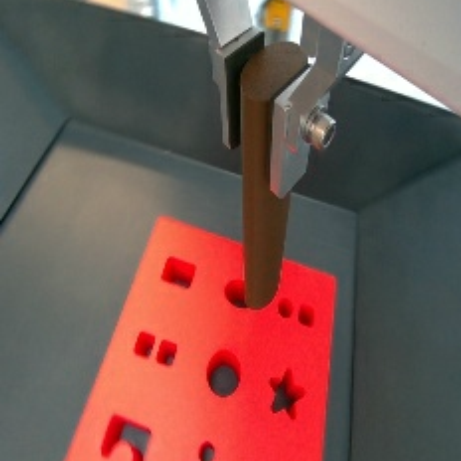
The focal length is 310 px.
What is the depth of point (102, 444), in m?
0.28
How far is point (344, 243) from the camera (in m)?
0.45
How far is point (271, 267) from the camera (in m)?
0.20
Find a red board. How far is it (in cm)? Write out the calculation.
Position in the image: (189, 376)
Endpoints: (112, 340), (325, 415)
Span in pixels = √((325 − 112)² + (415 − 340)²) = 226 px
Real span ≈ 22.5 cm
Depth = focal length × real span ÷ span in pixels = 310 × 22.5 ÷ 226 = 30.9 cm
